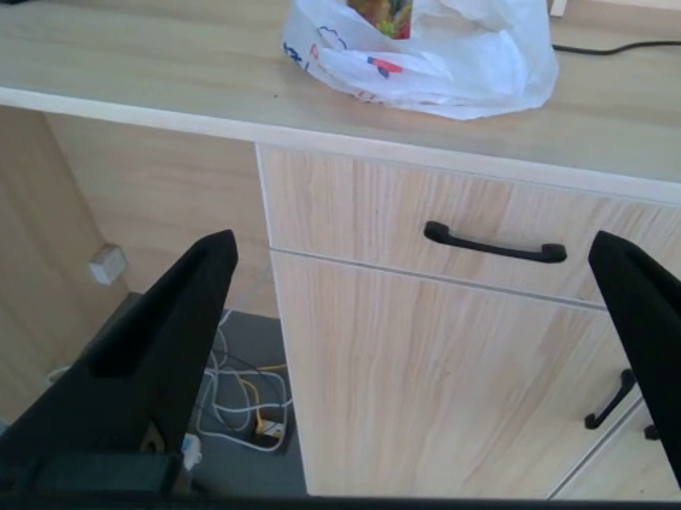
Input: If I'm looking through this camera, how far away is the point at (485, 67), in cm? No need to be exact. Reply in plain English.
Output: From the viewpoint of this photo, the point at (485, 67) is 33 cm away.
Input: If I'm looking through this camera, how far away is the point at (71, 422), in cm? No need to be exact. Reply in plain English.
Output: From the viewpoint of this photo, the point at (71, 422) is 7 cm away.
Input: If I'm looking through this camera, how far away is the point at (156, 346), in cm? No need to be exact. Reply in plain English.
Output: From the viewpoint of this photo, the point at (156, 346) is 9 cm away.
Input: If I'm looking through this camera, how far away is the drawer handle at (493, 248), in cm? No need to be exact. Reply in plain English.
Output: From the viewpoint of this photo, the drawer handle at (493, 248) is 41 cm away.
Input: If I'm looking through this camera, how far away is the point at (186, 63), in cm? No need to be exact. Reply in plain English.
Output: From the viewpoint of this photo, the point at (186, 63) is 50 cm away.
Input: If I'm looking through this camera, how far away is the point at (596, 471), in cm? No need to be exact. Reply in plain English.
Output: From the viewpoint of this photo, the point at (596, 471) is 66 cm away.
